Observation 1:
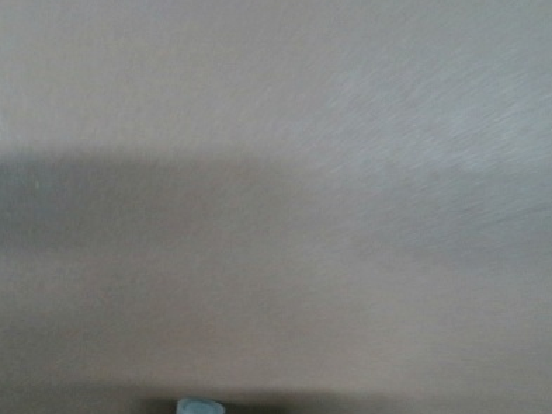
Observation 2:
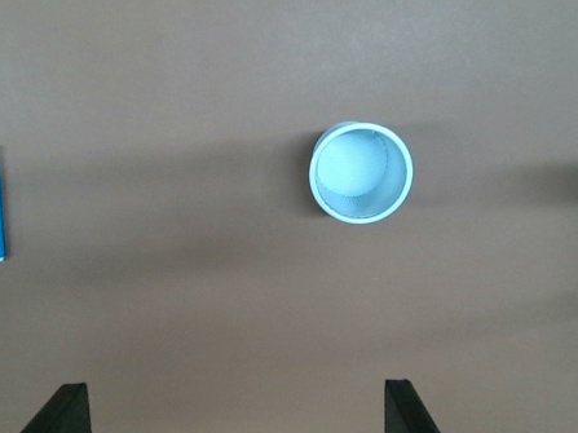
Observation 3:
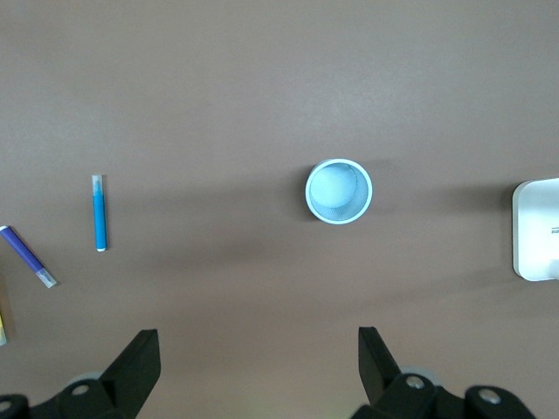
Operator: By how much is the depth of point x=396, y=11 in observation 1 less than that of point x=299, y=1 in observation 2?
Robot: 32.3 cm.
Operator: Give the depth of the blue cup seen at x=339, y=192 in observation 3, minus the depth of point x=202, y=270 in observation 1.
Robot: 37.7 cm.
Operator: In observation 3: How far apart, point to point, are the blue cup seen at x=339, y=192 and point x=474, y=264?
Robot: 26.5 cm.
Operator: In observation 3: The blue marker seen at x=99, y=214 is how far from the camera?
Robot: 56.5 cm.
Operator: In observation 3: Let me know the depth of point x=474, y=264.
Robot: 57.0 cm.
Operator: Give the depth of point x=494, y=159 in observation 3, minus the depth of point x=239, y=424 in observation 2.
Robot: -8.3 cm.
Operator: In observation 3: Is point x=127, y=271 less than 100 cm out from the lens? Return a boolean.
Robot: True
